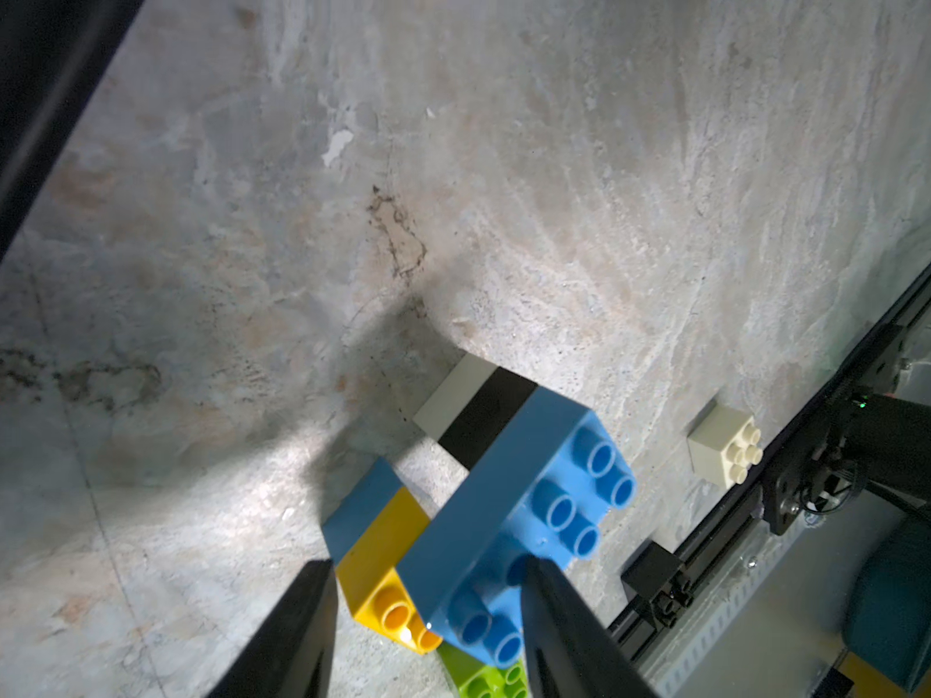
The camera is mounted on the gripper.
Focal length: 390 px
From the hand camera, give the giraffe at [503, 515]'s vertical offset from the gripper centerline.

up by 1.6 centimetres

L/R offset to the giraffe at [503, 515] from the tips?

right by 1.8 centimetres

